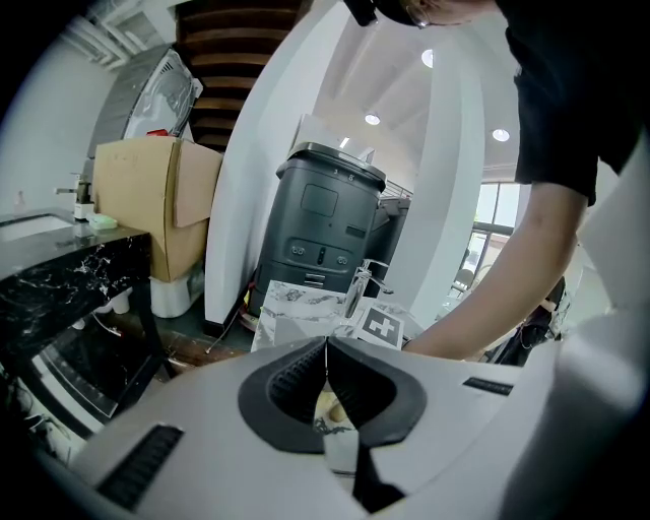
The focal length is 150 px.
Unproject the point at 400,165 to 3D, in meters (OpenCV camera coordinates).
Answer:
(2.546, -3.254, 4.351)

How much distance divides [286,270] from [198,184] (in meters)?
0.50

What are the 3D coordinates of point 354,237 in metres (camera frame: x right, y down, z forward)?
(0.154, -0.126, 0.767)

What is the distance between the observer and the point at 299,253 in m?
0.71

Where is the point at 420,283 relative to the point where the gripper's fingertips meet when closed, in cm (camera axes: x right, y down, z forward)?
(36.9, 3.3, 43.2)

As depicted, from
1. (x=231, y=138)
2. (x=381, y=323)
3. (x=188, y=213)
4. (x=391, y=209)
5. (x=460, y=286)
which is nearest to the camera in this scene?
(x=381, y=323)

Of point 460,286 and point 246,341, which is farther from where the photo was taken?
point 460,286

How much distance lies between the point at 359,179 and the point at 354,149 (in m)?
4.72

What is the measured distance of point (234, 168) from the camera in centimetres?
49.0

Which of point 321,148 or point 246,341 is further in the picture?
point 246,341

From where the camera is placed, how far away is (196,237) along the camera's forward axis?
1.597 ft

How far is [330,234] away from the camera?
0.72 metres

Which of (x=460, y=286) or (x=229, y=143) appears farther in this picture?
(x=460, y=286)

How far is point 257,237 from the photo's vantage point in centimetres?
111.4

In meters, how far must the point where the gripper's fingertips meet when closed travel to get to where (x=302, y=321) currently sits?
0.26

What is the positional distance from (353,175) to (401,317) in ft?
2.11

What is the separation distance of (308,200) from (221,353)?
32.69 inches

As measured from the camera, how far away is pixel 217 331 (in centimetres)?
65.2

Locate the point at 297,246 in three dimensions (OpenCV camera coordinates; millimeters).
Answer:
(-128, -72, 704)

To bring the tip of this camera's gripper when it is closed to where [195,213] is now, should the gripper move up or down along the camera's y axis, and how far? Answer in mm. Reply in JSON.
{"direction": "up", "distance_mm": 218}

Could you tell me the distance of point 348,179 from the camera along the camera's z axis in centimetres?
67.0

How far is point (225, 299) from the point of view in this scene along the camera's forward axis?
0.67 m

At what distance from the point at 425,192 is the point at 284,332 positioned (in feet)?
2.55

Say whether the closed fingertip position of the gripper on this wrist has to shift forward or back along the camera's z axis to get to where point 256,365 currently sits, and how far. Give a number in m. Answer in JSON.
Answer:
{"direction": "back", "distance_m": 0.049}

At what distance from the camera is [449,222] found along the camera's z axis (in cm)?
48.1

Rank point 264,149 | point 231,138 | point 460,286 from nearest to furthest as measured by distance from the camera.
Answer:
point 231,138 → point 264,149 → point 460,286

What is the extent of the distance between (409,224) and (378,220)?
0.43m
